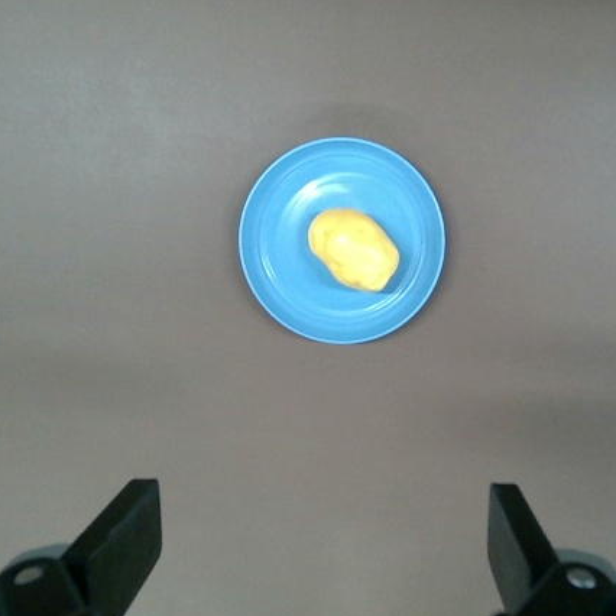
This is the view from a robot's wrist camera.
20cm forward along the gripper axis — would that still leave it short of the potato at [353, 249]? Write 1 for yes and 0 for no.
1

